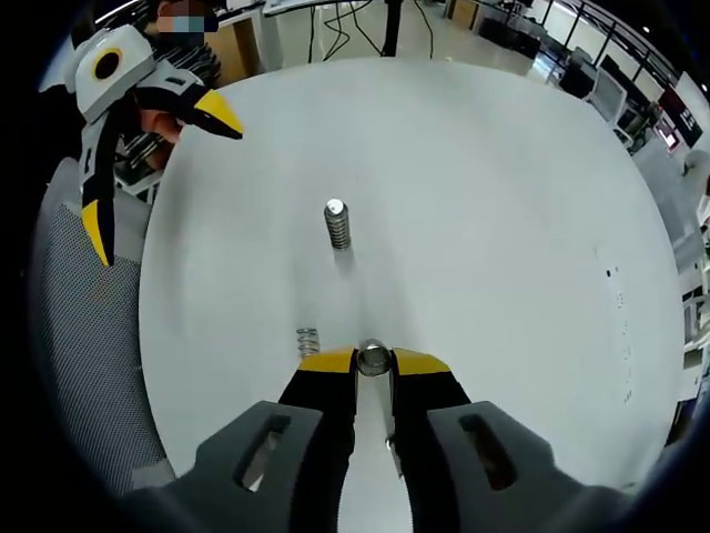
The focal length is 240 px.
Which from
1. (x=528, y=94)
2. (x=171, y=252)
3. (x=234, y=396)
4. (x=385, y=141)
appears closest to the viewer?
(x=234, y=396)

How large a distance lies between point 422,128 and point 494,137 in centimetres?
11.1

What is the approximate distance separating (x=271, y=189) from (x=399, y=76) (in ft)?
0.988

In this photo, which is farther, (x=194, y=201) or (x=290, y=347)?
(x=194, y=201)

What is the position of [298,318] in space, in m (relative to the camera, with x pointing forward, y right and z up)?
(0.169, -0.049, -0.045)

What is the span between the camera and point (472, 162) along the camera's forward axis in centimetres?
24.2

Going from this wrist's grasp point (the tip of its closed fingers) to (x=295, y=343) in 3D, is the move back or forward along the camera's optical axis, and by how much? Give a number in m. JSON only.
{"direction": "forward", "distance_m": 0.036}

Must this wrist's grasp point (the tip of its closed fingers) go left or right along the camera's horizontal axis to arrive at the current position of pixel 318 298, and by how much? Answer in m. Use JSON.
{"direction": "left", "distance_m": 0.038}

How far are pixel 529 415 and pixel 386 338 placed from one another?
157mm

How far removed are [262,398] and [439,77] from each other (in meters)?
0.511

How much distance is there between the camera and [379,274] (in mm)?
184

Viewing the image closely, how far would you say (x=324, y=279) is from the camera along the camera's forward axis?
182 millimetres

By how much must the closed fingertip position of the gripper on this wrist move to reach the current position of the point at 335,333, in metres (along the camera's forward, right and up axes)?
(0.040, -0.025, 0.006)

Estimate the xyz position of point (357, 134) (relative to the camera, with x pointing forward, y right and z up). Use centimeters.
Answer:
(25.0, -0.7, 14.3)

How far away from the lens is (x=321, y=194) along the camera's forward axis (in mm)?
213

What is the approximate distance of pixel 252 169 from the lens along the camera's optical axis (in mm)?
227

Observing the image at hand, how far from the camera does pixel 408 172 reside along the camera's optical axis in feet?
0.751

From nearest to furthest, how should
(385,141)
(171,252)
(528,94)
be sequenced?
(171,252) → (385,141) → (528,94)

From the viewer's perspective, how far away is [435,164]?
9.28 inches

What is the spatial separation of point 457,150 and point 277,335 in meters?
0.273

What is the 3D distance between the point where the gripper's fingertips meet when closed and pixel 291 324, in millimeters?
73

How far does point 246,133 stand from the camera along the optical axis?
0.254m

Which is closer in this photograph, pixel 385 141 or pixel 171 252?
pixel 171 252

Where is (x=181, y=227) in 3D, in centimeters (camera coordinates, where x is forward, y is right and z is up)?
(19.9, -19.8, 3.3)

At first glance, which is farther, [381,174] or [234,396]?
[381,174]

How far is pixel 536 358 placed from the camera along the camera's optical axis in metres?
0.156

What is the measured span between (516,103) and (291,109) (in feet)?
1.317
